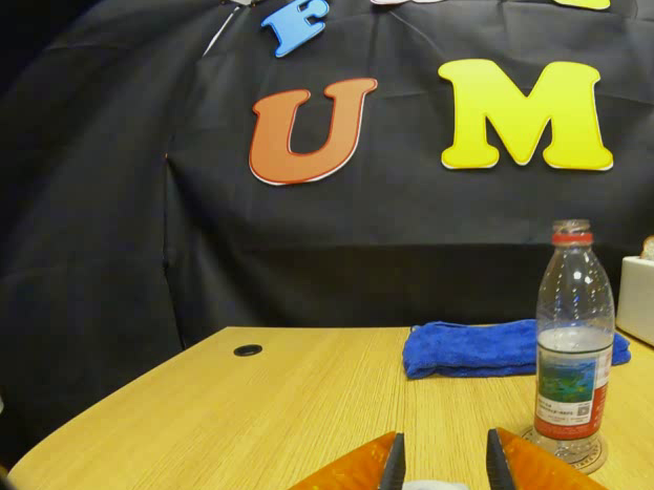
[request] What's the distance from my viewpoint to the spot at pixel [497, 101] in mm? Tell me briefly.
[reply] 528 mm, roughly.
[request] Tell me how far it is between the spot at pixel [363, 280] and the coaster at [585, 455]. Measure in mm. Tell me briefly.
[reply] I'd say 489 mm.
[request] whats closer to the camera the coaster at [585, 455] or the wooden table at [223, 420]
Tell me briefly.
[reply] The nearer one is the coaster.
